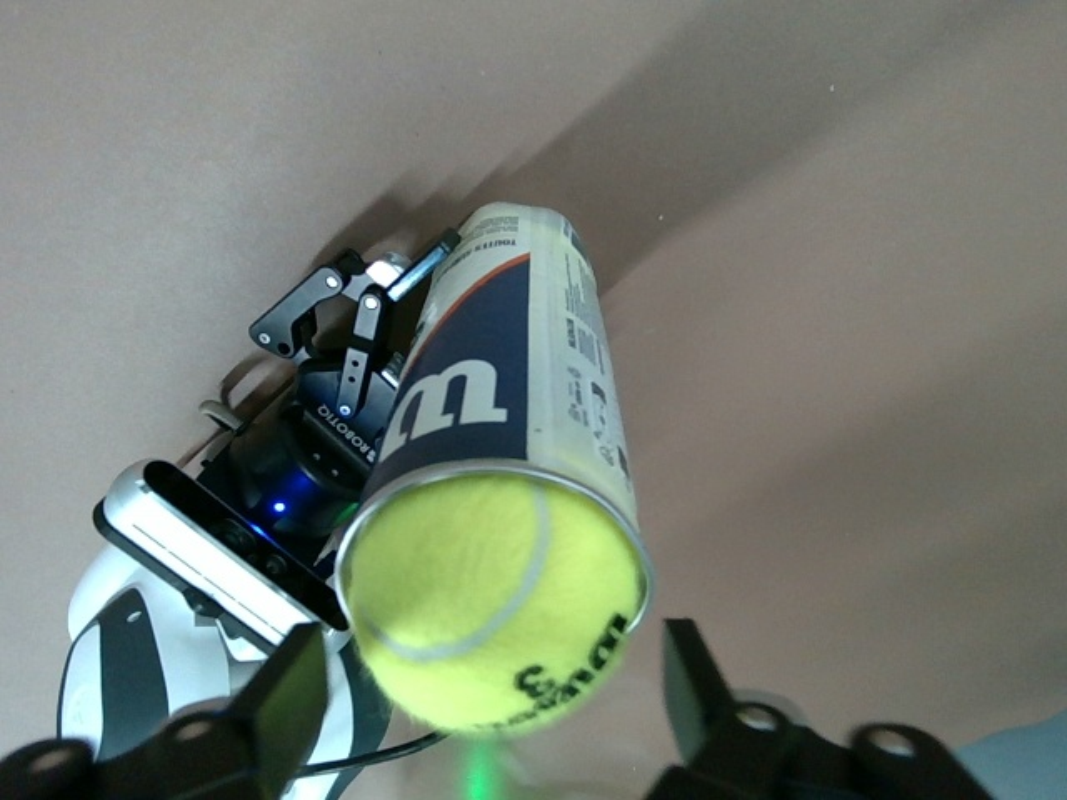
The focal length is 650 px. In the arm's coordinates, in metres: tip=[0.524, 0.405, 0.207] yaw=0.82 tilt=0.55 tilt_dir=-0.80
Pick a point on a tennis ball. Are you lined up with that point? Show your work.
Tennis ball: pixel (490, 587)
Spot straight below the gripper: (495, 637)
Offset right in the image ≈ 0.001 m
Offset up in the image ≈ 0.025 m
Image right, in the arm's axes = (cos(yaw), sin(yaw)) = (cos(0.82), sin(0.82)) = (0.682, 0.731)
Image up, in the arm's axes = (-sin(yaw), cos(yaw)) = (-0.731, 0.682)
Move = offset right × image right + offset up × image up = 0.001 × (0.682, 0.731) + 0.025 × (-0.731, 0.682) = (-0.018, 0.018) m
Goal = tip + move = (0.524, 0.405) + (-0.018, 0.018) = (0.506, 0.423) m
Distance to move = √((-0.018)² + 0.018²) = 0.025 m
Lined up (within 0.02 m)? 0.025 ≥ 0.02, so no
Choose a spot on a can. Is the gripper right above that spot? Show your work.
Can: pixel (509, 324)
Spot straight below the gripper: (495, 637)
Offset right in the image ≈ 0.001 m
Offset up in the image ≈ 0.045 m
Image right, in the arm's axes = (cos(yaw), sin(yaw)) = (cos(0.82), sin(0.82)) = (0.682, 0.731)
Image up, in the arm's axes = (-sin(yaw), cos(yaw)) = (-0.731, 0.682)
Move = offset right × image right + offset up × image up = 0.001 × (0.682, 0.731) + 0.045 × (-0.731, 0.682) = (-0.032, 0.031) m
Goal = tip + move = (0.524, 0.405) + (-0.032, 0.031) = (0.492, 0.436) m
Distance to move = √((-0.032)² + 0.031²) = 0.045 m
Lined up (within 0.02 m)? 0.045 ≥ 0.02, so no
